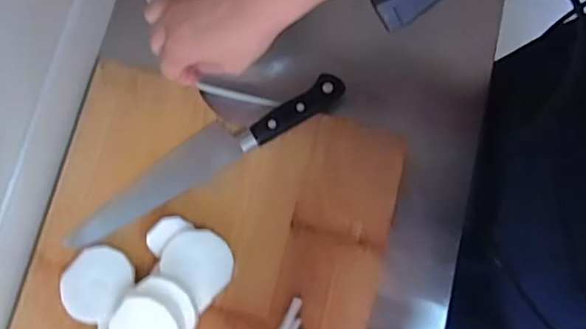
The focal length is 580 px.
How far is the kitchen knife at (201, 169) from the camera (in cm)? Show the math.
Edges: (65, 241), (341, 80)
Actual span parallel to the image plane ≈ 30.6 cm
Span in the image = √((341 − 65)² + (241 − 80)²) = 320 px
Depth = focal length × actual span / span in the image = 580 × 30.6 / 320 = 55.5 cm
